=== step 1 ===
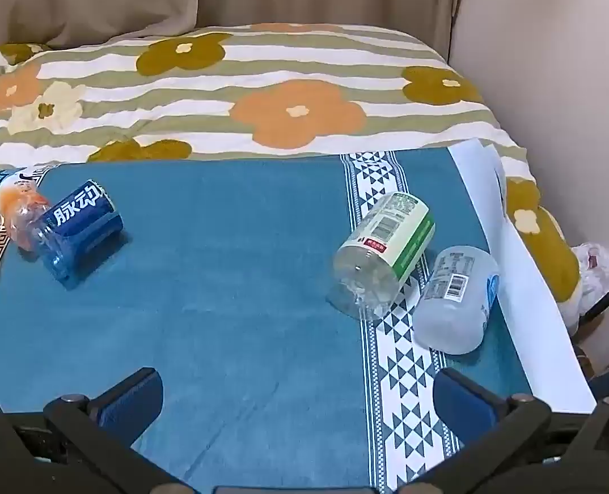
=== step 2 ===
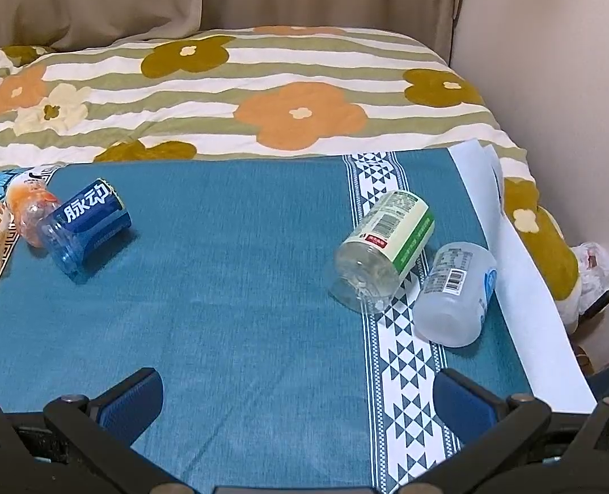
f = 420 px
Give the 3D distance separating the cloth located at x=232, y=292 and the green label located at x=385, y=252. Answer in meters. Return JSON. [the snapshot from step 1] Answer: {"result_m": 0.141}
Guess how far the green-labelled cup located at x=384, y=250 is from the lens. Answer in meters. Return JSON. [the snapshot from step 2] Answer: {"result_m": 0.338}
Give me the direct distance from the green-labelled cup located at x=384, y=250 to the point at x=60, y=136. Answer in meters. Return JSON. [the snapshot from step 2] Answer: {"result_m": 0.915}
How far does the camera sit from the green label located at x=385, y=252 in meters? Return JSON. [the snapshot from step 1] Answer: {"result_m": 0.329}
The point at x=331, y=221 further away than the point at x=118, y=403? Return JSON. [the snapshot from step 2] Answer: {"result": true}
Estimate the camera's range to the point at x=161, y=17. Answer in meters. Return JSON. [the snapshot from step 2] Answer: {"result_m": 1.268}
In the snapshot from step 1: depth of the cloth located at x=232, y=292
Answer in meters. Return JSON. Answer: {"result_m": 0.374}
